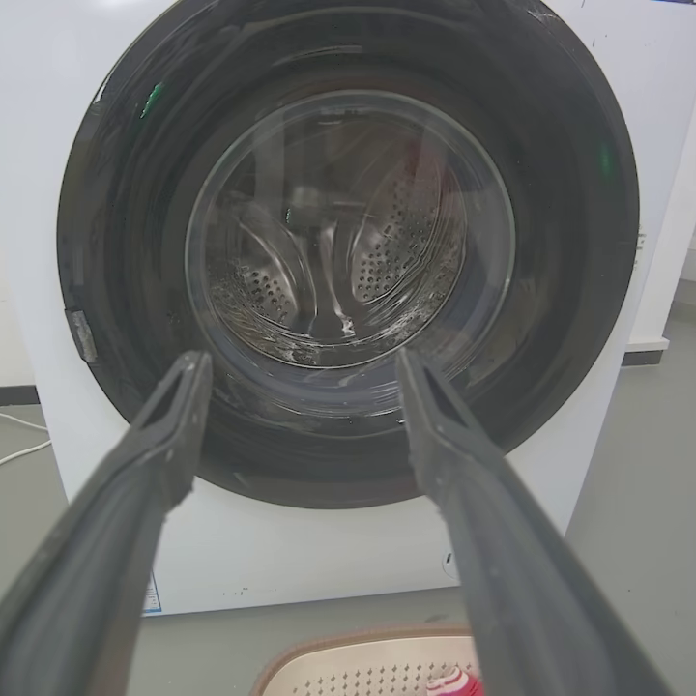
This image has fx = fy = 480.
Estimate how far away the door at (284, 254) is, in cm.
40.2
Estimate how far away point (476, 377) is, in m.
0.483
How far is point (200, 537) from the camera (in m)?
0.562
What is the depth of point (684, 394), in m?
1.128
